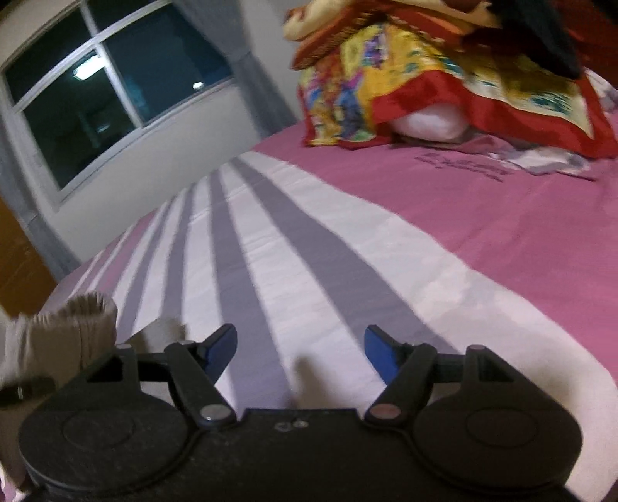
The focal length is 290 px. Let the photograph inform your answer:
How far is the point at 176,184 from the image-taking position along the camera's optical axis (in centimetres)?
175.4

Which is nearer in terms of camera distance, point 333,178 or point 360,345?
point 360,345

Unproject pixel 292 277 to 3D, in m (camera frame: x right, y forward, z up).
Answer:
(-0.011, 0.270, -0.013)

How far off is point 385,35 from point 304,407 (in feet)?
1.61

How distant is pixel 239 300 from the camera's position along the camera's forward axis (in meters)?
0.28

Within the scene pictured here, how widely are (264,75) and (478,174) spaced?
5.803ft

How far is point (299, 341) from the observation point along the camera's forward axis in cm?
20.6

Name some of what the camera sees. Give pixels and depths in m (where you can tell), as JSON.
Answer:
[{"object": "pants", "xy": [73, 331]}, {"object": "bed", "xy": [463, 239], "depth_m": 0.215}, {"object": "window", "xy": [101, 96]}]

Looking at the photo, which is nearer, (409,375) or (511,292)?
(409,375)

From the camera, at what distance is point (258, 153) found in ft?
3.12

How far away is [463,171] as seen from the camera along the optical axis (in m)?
0.31

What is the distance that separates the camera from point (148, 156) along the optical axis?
5.333ft

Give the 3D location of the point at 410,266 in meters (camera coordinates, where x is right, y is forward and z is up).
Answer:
(0.084, 0.219, -0.003)

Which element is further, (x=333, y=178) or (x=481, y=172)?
(x=333, y=178)

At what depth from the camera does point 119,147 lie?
5.048 ft

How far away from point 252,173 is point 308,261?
50.0 cm

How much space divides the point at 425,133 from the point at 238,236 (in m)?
0.32

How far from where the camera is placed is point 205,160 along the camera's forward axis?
1763 mm
